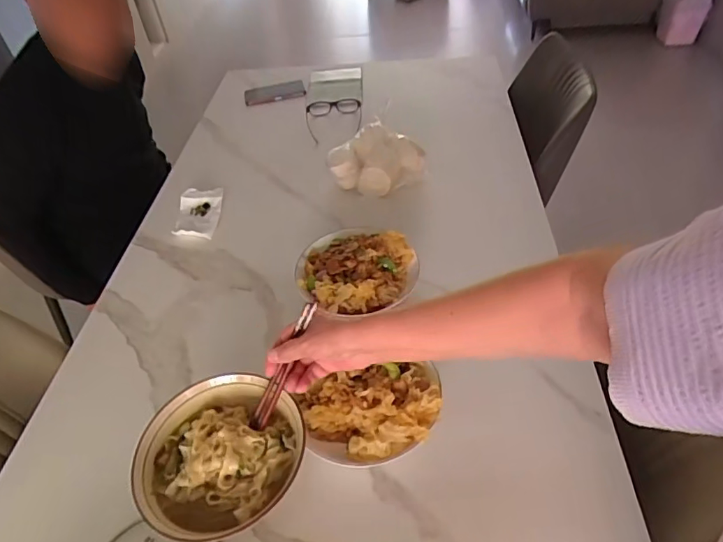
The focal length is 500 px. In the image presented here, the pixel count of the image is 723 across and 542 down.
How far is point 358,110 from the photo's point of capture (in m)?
1.30

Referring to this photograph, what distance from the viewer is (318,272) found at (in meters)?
0.81

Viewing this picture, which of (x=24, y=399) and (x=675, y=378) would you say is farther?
(x=24, y=399)

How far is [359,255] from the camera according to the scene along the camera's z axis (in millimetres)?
810

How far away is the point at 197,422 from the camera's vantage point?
60.4 cm

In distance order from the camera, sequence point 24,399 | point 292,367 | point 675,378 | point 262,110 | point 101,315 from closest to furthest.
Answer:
point 675,378 → point 292,367 → point 24,399 → point 101,315 → point 262,110

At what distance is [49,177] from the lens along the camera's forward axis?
3.738 feet

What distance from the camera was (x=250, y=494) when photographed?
1.771 ft

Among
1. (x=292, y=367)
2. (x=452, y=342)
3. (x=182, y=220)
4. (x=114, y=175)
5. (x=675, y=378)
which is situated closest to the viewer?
(x=675, y=378)

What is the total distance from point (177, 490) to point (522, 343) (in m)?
0.40

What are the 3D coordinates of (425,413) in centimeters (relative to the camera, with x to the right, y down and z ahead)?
(7.8, 17.4, 61.2)

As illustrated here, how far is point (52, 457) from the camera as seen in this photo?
675 millimetres

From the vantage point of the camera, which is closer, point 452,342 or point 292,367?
point 452,342

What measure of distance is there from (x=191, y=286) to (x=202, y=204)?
23.3cm

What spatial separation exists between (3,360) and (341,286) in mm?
513

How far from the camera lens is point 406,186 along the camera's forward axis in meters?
1.04

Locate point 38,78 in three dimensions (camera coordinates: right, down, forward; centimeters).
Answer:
(-67.6, -40.3, 104.9)

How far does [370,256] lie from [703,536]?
0.54m

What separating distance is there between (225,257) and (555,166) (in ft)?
2.39

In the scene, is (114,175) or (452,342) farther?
(114,175)

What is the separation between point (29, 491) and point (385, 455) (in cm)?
47.3

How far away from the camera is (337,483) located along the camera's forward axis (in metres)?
0.60

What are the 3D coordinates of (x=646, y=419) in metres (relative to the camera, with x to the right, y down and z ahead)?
(0.190, 0.099, 0.334)
